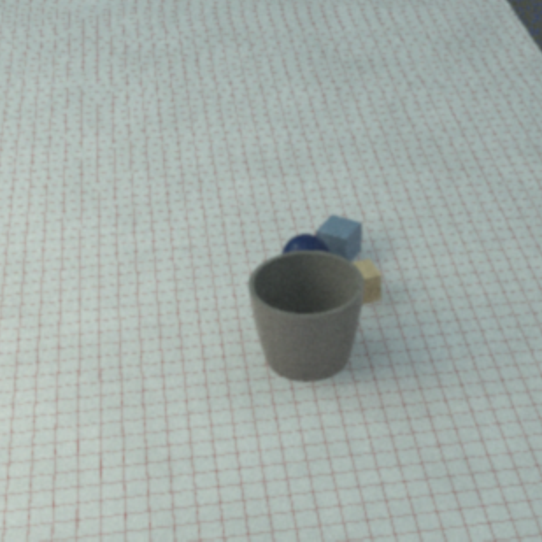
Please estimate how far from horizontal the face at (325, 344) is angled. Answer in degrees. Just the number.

81

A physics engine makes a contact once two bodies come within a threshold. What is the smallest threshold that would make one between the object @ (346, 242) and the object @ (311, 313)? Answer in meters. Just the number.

0.082

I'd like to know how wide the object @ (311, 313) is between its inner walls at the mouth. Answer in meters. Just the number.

0.077

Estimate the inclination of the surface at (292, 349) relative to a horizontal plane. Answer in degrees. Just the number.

80

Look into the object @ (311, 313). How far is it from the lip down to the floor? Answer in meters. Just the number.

0.062

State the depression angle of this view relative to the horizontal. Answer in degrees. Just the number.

34

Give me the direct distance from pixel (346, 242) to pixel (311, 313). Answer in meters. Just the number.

0.090

